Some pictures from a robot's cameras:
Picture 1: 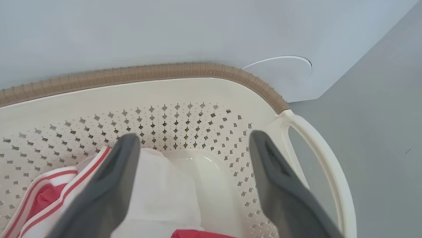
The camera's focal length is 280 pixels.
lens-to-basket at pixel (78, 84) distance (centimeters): 21.3
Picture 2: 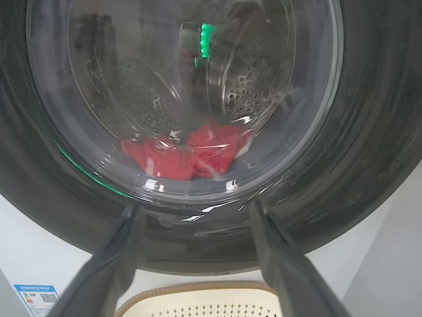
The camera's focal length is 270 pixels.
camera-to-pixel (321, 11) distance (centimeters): 26.8
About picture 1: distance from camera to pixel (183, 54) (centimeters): 22.3
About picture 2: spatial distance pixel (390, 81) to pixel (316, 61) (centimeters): 7.5
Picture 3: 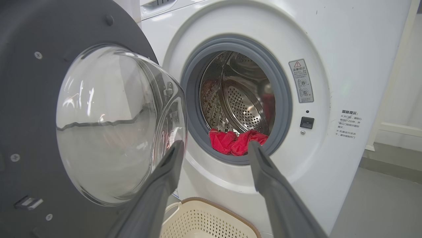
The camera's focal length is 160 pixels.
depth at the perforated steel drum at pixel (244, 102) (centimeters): 78.5
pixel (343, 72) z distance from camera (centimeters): 24.3
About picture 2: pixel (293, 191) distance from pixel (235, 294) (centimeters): 22.6
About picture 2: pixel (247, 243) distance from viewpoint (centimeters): 33.0
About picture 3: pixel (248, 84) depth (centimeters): 73.7
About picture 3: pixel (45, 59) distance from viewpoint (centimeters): 16.8
